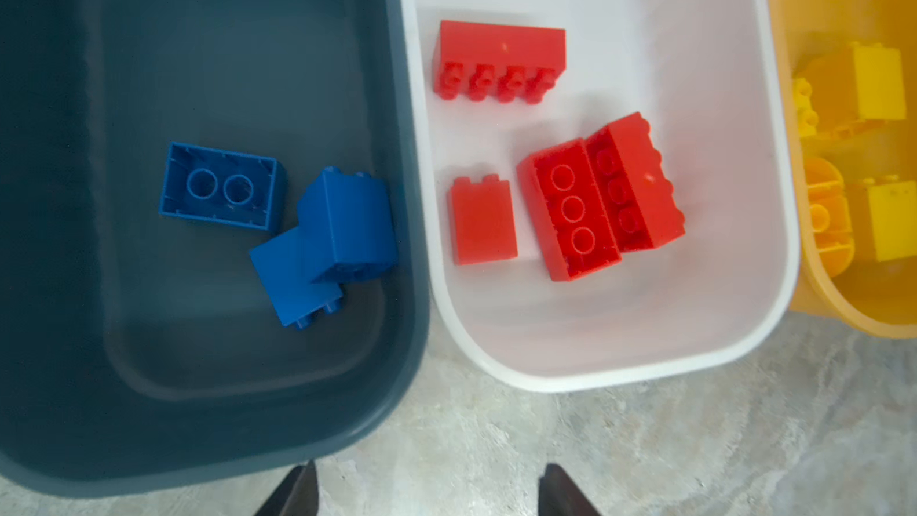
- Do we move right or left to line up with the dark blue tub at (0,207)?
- left
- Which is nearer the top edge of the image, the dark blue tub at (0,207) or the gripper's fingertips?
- the dark blue tub at (0,207)
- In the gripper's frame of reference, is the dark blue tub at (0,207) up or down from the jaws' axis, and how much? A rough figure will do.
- up by 4 centimetres
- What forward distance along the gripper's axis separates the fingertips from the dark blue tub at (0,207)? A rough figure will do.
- approximately 8 centimetres
